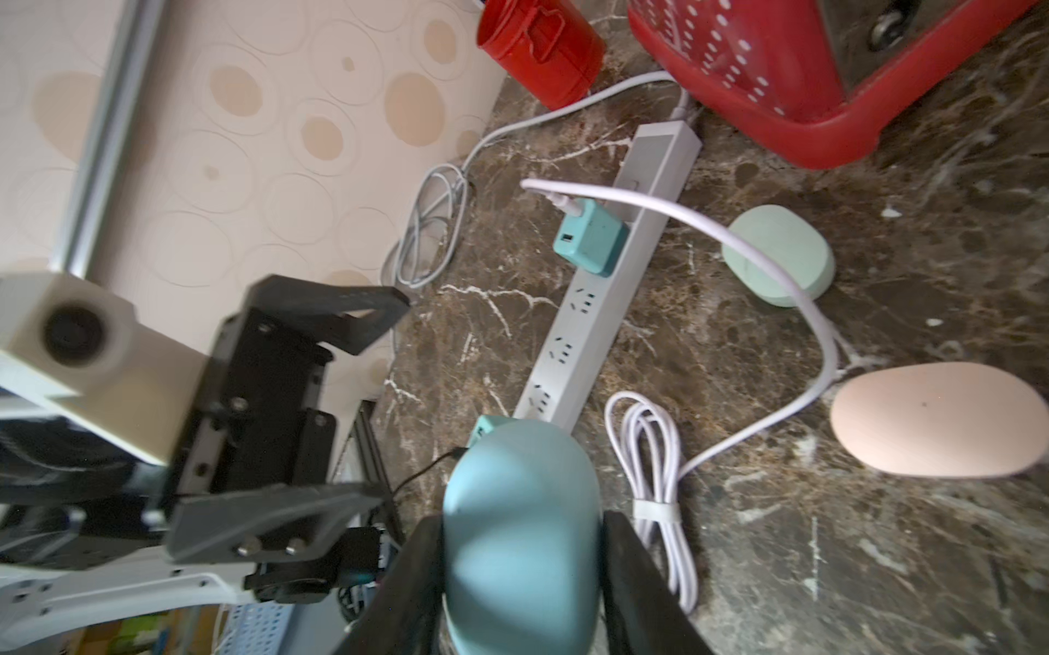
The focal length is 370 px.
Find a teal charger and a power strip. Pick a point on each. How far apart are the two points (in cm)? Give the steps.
Teal charger: at (591, 235), depth ≈ 25.7 cm
Power strip: at (664, 151), depth ≈ 27.3 cm
Difference across the image ≈ 8.4 cm
Depth difference = 27.3 − 25.7 = 1.6 cm
Distance = √(difference across the image² + depth difference²) = √(8.4² + 1.6²) = 8.6 cm
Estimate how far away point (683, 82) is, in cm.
28.4
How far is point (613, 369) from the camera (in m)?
0.30
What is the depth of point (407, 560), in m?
0.08
